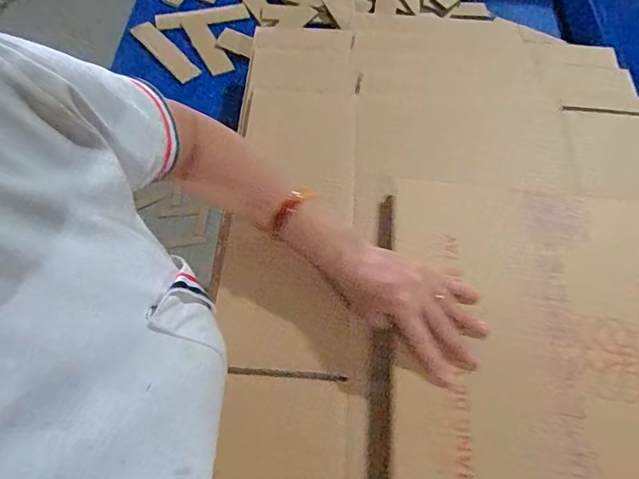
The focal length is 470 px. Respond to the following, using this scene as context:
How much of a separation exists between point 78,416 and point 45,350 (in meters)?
0.039

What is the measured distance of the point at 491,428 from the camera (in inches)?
15.92

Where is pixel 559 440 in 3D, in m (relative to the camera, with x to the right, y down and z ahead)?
(0.203, 0.171, 0.401)

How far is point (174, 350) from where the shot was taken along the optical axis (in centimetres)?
29.8

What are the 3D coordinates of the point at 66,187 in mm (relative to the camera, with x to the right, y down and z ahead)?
(-138, -29, 259)

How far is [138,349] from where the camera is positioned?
0.899 feet

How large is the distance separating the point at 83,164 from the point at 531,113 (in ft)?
1.811

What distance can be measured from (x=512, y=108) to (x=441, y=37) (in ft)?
0.595

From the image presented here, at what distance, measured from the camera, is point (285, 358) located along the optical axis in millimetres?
462

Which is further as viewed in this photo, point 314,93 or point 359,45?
point 359,45

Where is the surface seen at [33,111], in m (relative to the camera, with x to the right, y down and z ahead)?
(-0.151, -0.068, 0.251)

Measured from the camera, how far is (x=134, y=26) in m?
0.786

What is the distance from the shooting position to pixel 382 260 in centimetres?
44.2

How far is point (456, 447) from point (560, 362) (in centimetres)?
12.9

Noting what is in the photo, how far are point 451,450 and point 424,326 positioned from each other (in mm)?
103

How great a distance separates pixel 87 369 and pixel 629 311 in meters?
0.473

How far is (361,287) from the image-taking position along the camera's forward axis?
0.439m

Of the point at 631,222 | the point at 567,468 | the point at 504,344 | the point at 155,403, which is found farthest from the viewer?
the point at 631,222

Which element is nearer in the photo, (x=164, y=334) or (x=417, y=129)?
(x=164, y=334)

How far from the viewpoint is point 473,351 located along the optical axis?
434mm

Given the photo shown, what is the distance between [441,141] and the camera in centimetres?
58.9

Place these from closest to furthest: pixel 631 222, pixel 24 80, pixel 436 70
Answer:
pixel 24 80
pixel 631 222
pixel 436 70

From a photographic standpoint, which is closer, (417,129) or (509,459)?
(509,459)
